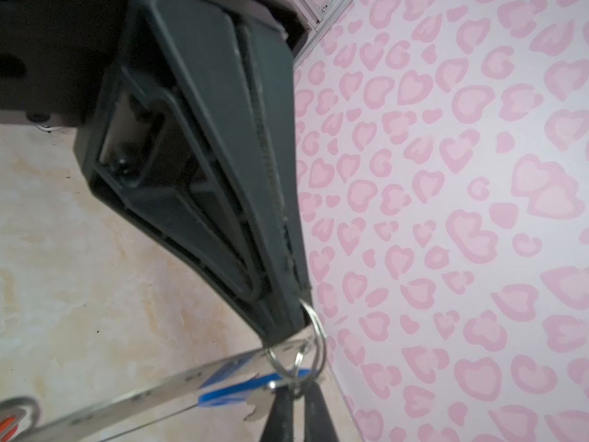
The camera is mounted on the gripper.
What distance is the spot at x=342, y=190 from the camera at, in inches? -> Approximately 27.5 inches.
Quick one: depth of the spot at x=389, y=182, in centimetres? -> Roughly 63.9 centimetres.
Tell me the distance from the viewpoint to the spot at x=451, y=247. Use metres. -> About 0.556 metres.
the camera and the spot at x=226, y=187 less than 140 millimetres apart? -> yes
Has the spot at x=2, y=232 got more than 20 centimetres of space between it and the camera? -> yes
